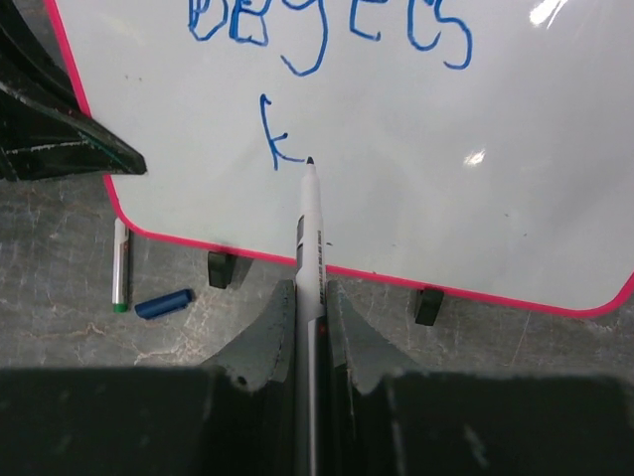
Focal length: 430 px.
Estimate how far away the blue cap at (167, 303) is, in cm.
32.2
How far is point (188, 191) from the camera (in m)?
0.289
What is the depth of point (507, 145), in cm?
22.0
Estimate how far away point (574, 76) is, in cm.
19.2
